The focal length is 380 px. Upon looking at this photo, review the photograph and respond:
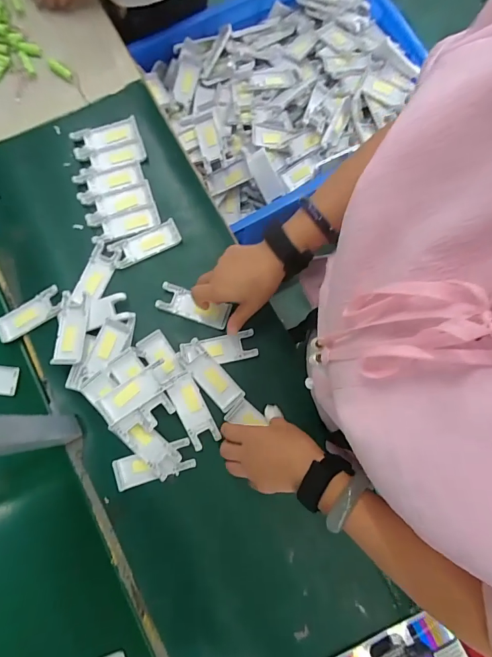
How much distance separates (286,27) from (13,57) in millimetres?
500

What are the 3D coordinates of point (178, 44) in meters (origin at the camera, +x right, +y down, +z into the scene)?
(-0.130, -0.529, 0.736)

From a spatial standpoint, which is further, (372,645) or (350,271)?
(372,645)

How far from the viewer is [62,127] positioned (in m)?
0.615

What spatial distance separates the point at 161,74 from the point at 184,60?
0.052 metres

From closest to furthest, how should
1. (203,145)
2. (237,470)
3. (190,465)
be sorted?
(237,470)
(190,465)
(203,145)

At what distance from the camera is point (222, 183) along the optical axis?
27.71 inches

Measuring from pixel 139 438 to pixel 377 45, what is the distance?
0.801m

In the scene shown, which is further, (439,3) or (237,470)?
(439,3)

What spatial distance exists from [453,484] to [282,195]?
58.4cm

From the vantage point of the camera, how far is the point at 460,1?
150.2 cm

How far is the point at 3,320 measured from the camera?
540mm

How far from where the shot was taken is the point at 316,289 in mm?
513

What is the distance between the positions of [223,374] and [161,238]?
22.6 centimetres

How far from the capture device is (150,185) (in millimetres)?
595

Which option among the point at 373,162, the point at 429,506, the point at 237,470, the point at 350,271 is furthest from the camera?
the point at 237,470

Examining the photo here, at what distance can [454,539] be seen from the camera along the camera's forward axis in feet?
0.640

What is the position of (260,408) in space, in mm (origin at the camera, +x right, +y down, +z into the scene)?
(18, 114, 523)

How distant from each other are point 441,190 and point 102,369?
42.8 centimetres

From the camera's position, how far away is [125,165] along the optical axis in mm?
604

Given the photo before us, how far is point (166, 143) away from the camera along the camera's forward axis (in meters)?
0.633

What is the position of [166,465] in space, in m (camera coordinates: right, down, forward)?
(-0.108, 0.185, 0.491)

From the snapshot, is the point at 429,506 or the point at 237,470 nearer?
the point at 429,506
